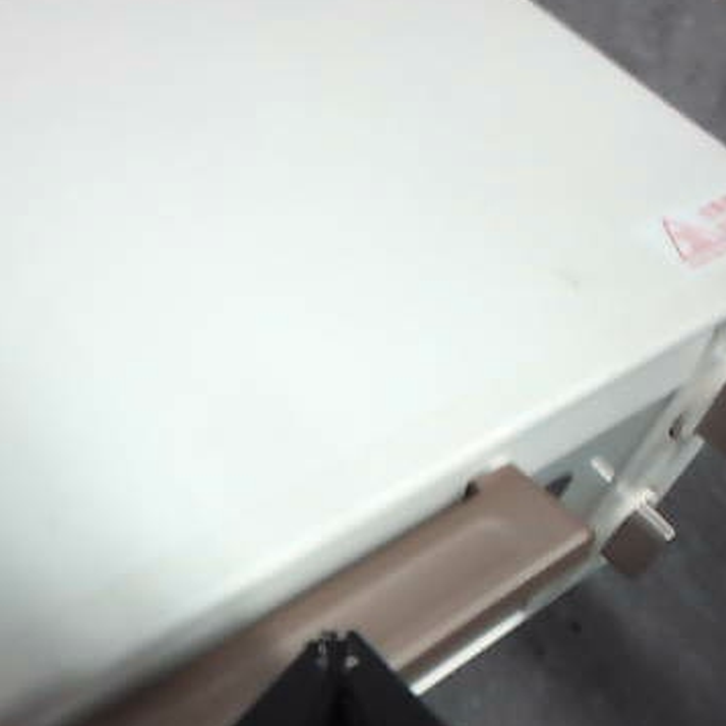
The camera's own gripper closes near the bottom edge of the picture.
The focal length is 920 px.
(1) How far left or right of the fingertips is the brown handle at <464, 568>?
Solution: Roughly 1.0 inches to the right.
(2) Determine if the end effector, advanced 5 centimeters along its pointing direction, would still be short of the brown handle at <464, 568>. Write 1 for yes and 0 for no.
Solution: 1
